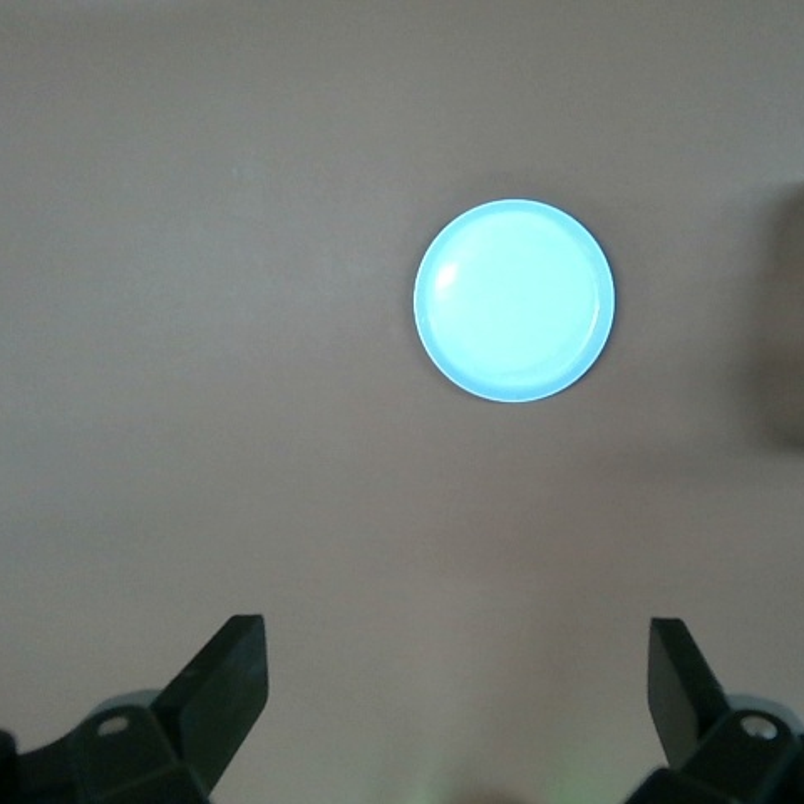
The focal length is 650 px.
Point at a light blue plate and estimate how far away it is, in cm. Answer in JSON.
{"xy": [513, 288], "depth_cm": 61.1}
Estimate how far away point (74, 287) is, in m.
0.630
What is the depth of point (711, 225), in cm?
60.3
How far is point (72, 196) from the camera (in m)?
0.616
